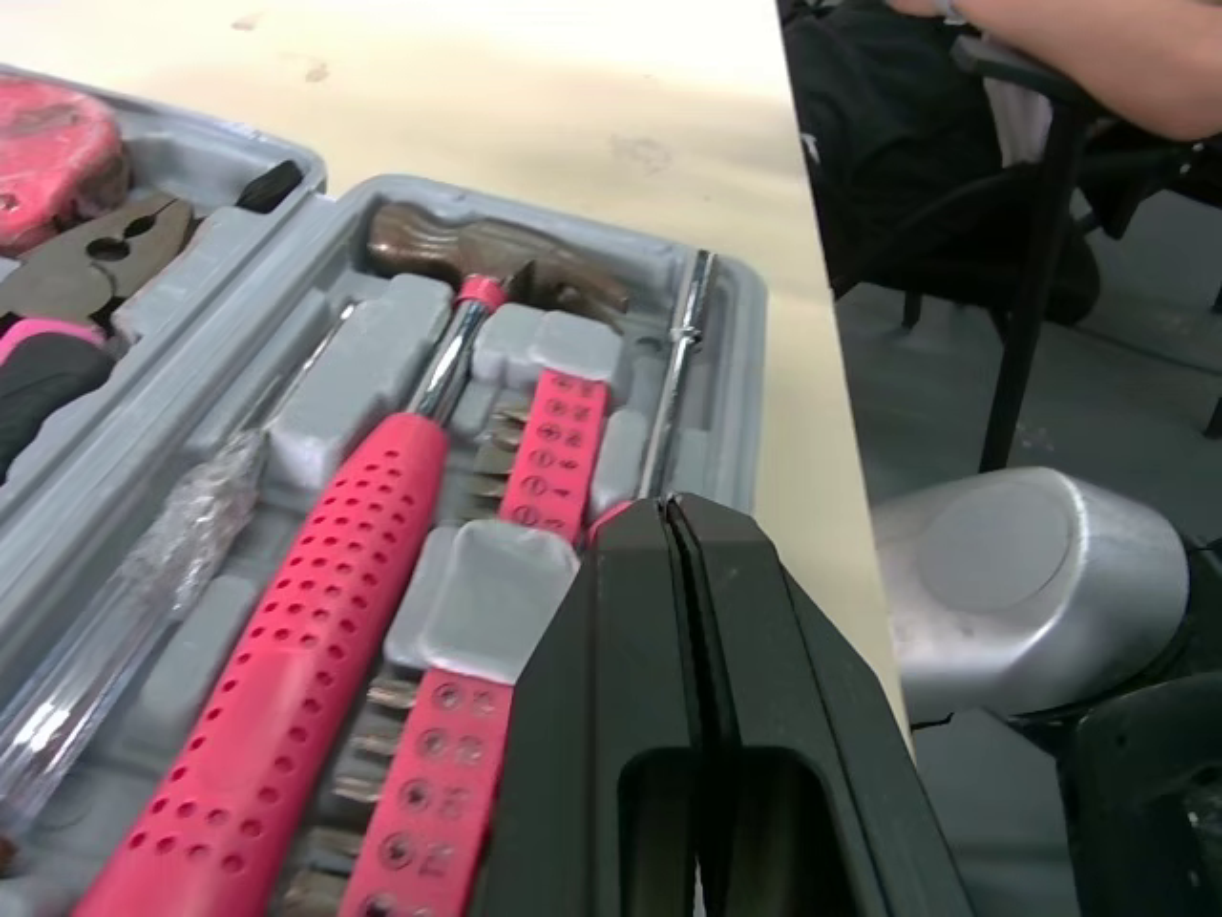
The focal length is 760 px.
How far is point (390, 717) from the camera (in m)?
0.122
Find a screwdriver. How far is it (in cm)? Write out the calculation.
Location: (172, 556)
Edge pixels: (131, 552), (196, 600)
Size in pixels = √((196 − 131)² + (600 − 552)²) = 81 px
Physical size ≈ 1.4 cm
Distance = focal length × physical size / size in pixels = 760 × 1.4 / 81 = 13.1 cm
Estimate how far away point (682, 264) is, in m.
0.213
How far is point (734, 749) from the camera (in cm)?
5.9
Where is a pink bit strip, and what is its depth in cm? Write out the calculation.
Location: (545, 449)
Edge pixels: (519, 447), (596, 466)
Size in pixels = √((596 − 519)² + (466 − 447)²) = 79 px
Physical size ≈ 1.7 cm
Distance = focal length × physical size / size in pixels = 760 × 1.7 / 79 = 16.4 cm
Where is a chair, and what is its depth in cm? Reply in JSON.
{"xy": [1032, 287], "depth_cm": 80.1}
